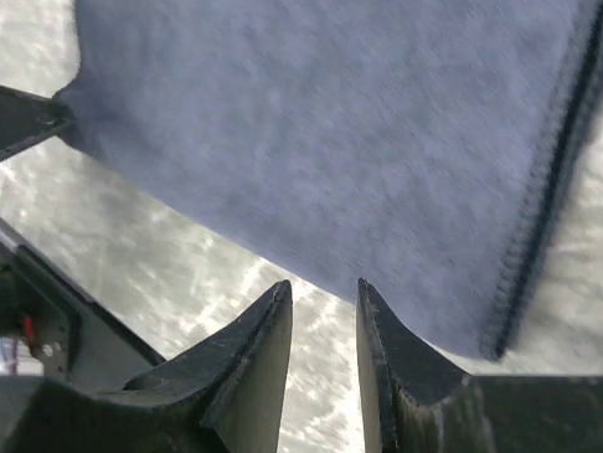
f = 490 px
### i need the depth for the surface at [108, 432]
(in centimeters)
Roughly 4.4 centimeters.

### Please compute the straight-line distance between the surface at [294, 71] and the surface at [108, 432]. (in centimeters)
Roughly 19.4 centimeters.

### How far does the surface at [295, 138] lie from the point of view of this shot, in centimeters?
Roughly 22.2 centimeters.

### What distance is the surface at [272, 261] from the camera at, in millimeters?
Roughly 244 millimeters.

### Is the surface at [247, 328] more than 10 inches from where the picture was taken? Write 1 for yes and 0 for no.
0

